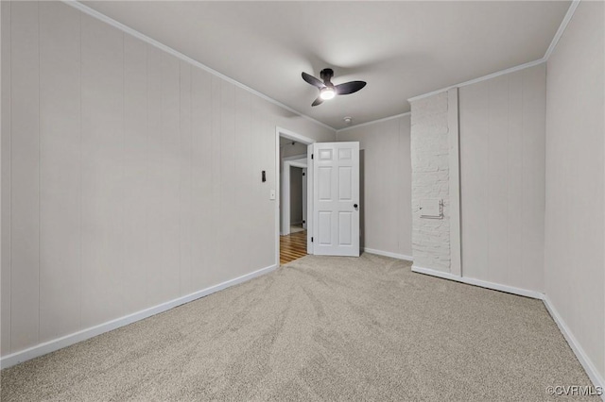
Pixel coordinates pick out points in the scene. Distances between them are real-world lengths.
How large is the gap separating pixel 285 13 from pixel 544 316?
132 inches

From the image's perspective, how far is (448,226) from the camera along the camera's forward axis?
2918 millimetres

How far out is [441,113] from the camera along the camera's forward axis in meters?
2.96

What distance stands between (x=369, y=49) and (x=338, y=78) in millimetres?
553

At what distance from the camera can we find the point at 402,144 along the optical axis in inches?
151

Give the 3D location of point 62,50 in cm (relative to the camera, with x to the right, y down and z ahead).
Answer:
(-169, -106, 159)

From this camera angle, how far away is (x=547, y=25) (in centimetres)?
183

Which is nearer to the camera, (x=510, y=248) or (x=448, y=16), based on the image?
(x=448, y=16)

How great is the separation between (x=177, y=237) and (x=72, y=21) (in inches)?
71.4

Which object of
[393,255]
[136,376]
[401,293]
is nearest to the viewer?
[136,376]

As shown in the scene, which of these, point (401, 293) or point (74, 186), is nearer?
point (74, 186)

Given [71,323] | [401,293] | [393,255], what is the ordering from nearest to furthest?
[71,323] < [401,293] < [393,255]

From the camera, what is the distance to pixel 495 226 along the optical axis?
2.60 m

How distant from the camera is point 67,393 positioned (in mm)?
1223

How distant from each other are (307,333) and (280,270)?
1.56 meters

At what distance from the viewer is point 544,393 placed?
1.22m

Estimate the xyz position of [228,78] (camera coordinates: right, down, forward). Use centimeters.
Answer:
(-87, -144, 264)

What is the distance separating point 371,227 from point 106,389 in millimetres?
3866

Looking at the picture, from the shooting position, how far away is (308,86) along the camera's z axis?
2838 mm

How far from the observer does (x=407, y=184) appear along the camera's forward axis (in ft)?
12.4

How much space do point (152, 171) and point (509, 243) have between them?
3.77m

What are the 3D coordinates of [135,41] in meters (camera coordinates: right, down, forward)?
(-1.44, -1.38, 1.94)
